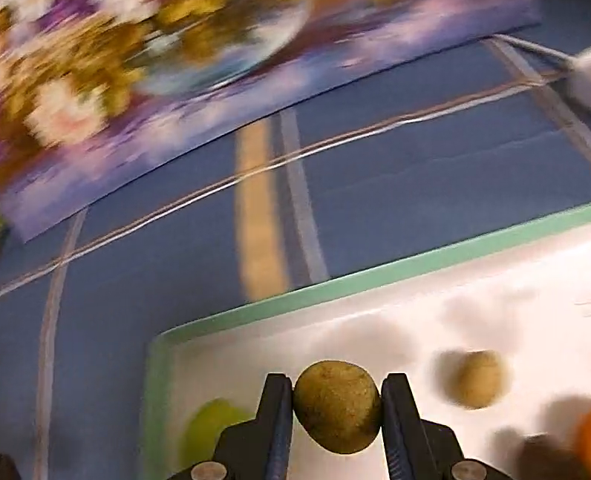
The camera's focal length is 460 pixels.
(1) If you stretched a string from the spot at (344, 98) straight to the spot at (279, 257), how long would it be?
Solution: 16.3 cm
(2) Determine whether the spot at (462, 56) is positioned farther from the camera than the spot at (479, 222). Return a boolean.
Solution: true
(3) The spot at (571, 259): more than 9.7 cm from the lens or not? Return a boolean.
Solution: true
(4) How far away from the viewer does the spot at (279, 257) sit?
Solution: 28.9 cm
(5) Where along the depth axis is the spot at (461, 4), counting from the camera?
Solution: 33.7 cm
(6) Say which is nearer to the lens: the spot at (344, 98) or the spot at (476, 247).
Solution: the spot at (476, 247)
(7) distance from the spot at (462, 56) to the spot at (571, 259)?
Solution: 22.1 cm
